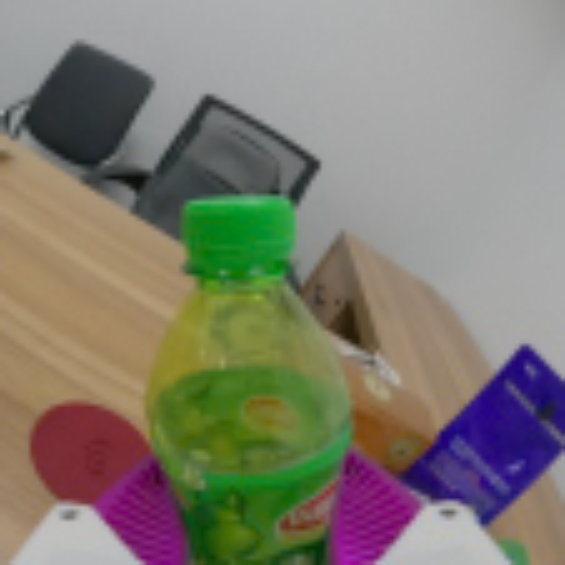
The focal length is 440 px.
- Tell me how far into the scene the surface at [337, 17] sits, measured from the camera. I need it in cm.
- The camera is 139.2 cm from the surface at [337, 17].
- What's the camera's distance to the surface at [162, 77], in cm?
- The depth is 146.1 cm.
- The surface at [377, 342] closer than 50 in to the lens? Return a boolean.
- true
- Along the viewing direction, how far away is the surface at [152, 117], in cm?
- That's 151.9 cm.
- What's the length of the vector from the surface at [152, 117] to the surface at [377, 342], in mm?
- Close to 1246 mm.
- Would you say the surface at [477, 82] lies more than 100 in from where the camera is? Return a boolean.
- false
